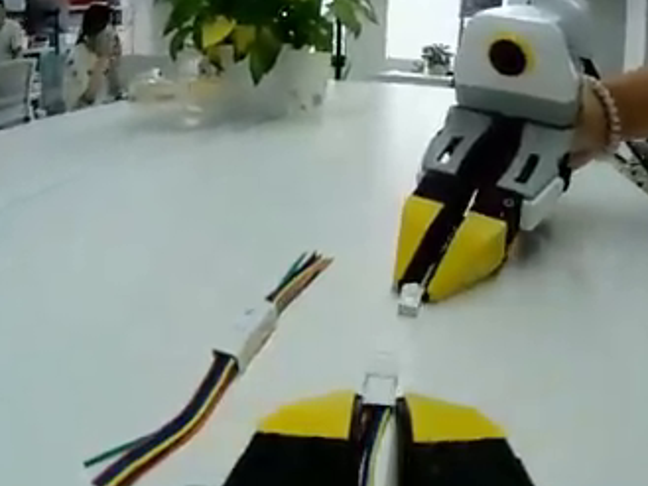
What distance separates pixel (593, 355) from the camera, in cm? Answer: 14.0
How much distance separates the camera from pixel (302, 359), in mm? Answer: 152
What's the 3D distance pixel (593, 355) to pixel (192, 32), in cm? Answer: 72.4
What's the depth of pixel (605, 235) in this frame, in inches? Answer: 9.8
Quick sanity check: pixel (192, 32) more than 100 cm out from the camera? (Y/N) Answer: N
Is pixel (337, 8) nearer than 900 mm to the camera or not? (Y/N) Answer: Y
